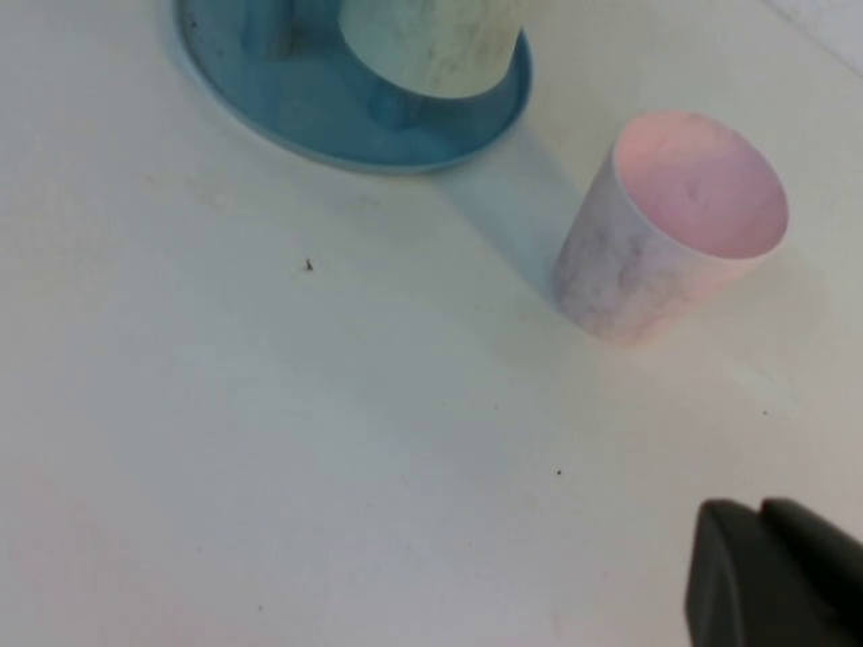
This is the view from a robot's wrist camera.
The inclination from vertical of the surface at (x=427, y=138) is 90 degrees.
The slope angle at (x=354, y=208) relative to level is 0 degrees.
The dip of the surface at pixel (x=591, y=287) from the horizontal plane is 80 degrees.
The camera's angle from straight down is 36 degrees.
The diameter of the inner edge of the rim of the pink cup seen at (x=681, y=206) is 7.5 centimetres.
